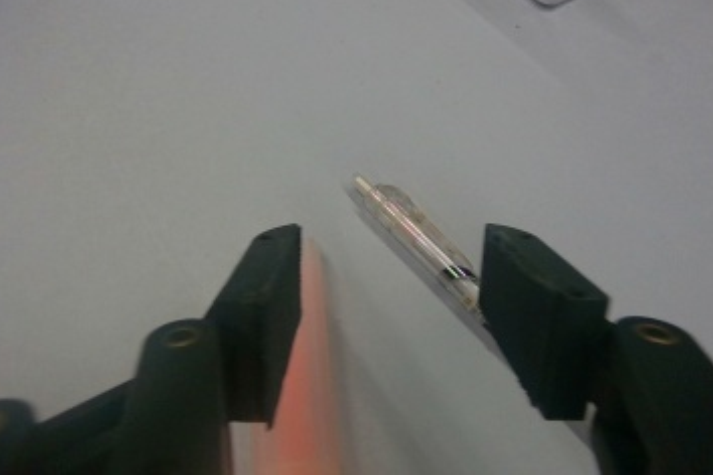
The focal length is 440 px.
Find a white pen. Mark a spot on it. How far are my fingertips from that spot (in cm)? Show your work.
Where the fingertips would meet: at (388, 258), depth ~ 11.2 cm
White pen: at (387, 204), depth ~ 17.6 cm
Ahead = object depth - fingertip depth = 17.6 - 11.2 = 6.4 cm
Right of the fingertips ~ 0.5 cm
Down from the fingertips ~ -1.8 cm
Total distance = sqrt(ahead**2 + right**2 + down**2) = sqrt(6.4**2 + 0.5**2 + (-1.8)**2) = 6.7 cm
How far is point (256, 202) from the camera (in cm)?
18.3
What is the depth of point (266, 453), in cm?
13.3
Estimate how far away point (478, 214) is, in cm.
18.6
